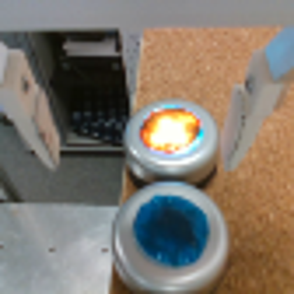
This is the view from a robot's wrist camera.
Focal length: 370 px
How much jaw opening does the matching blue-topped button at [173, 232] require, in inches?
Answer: 1.6
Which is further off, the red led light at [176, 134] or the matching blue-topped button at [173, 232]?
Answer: red led light
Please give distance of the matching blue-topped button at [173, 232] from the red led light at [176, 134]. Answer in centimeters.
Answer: 7.6
